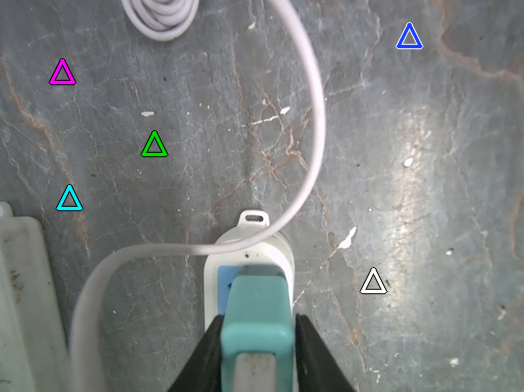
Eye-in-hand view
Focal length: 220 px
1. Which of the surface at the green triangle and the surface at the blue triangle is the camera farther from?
The surface at the green triangle.
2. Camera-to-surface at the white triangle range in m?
Roughly 0.141m.
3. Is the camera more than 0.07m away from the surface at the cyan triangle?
Yes.
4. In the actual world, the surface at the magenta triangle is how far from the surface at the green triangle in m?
Roughly 0.077m.
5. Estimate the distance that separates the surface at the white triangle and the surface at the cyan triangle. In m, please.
Roughly 0.221m.
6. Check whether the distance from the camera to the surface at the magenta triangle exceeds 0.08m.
Yes.
